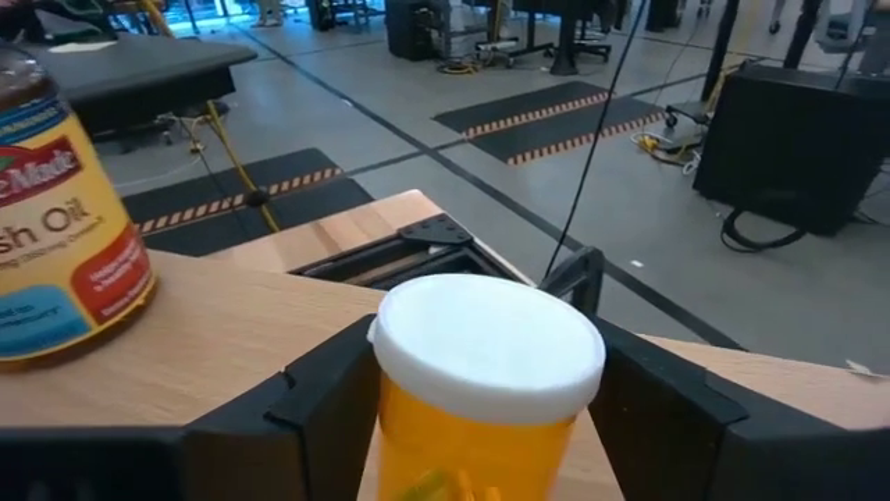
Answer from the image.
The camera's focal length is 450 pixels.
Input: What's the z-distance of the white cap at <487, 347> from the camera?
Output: 8.0 centimeters
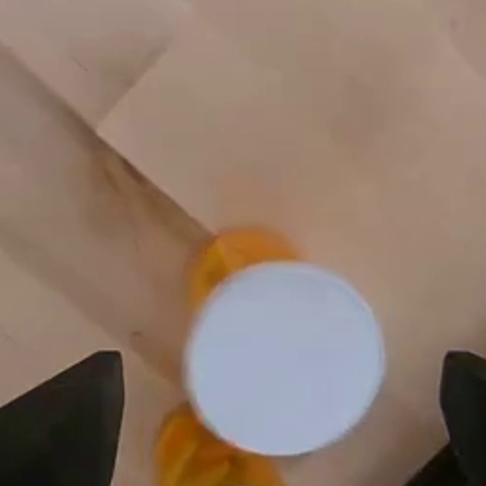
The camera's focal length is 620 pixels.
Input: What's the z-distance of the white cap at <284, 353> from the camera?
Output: 13.3 centimeters
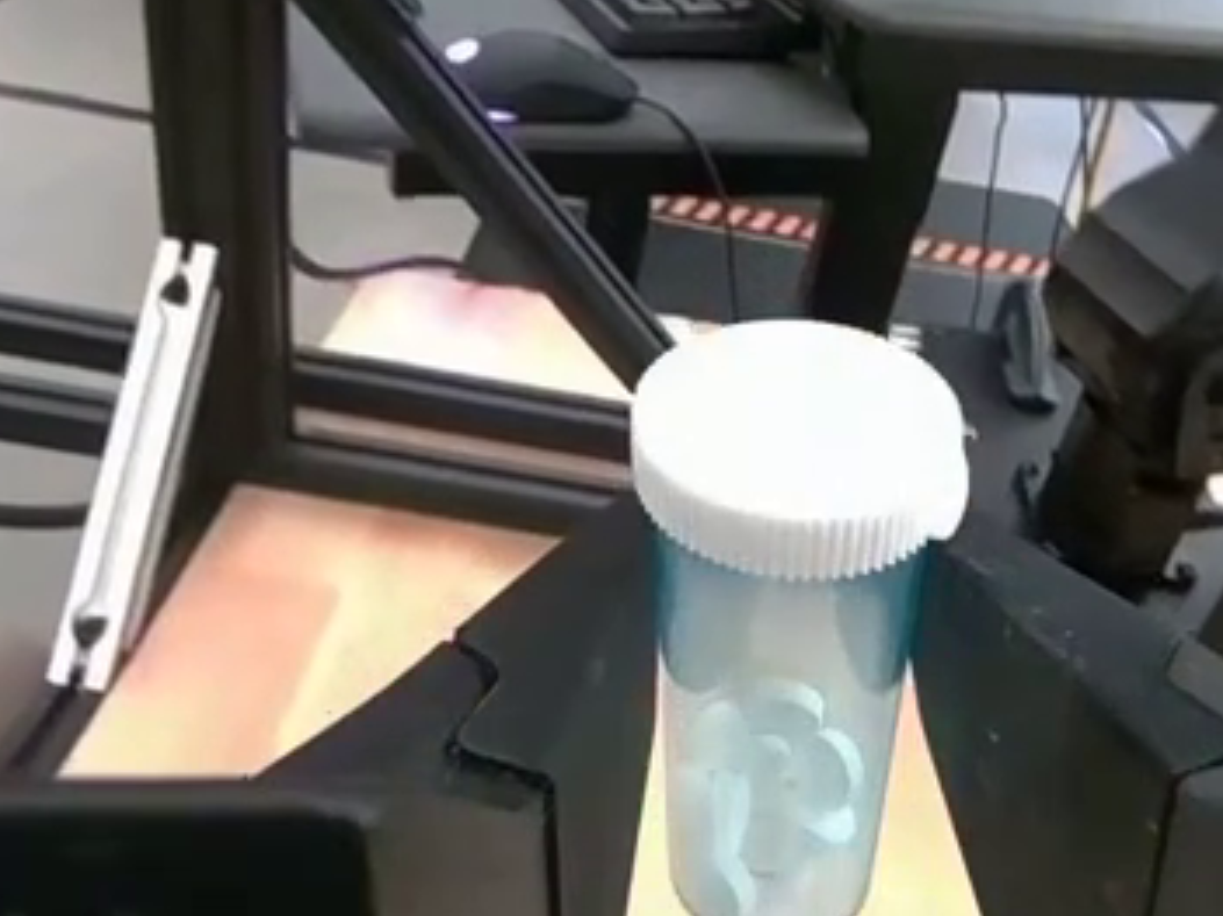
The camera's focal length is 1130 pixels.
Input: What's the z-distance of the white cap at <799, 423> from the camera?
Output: 9.1 centimeters
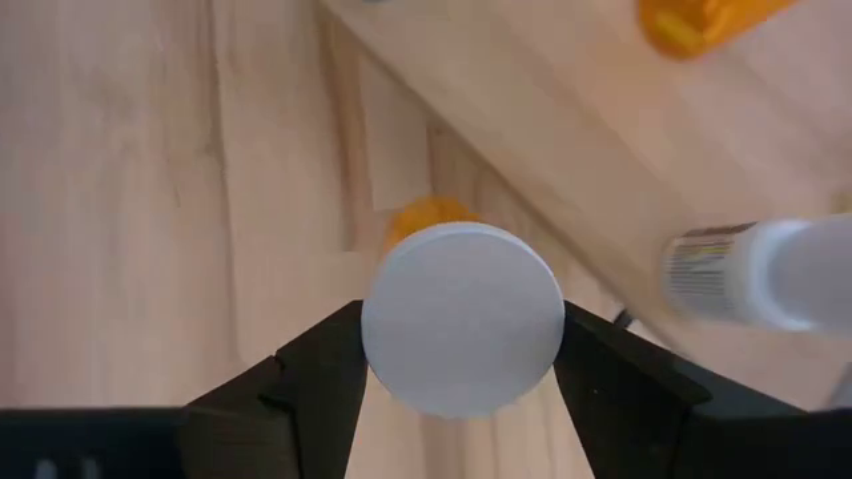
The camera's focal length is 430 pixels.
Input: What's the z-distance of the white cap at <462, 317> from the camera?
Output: 8.8 centimeters
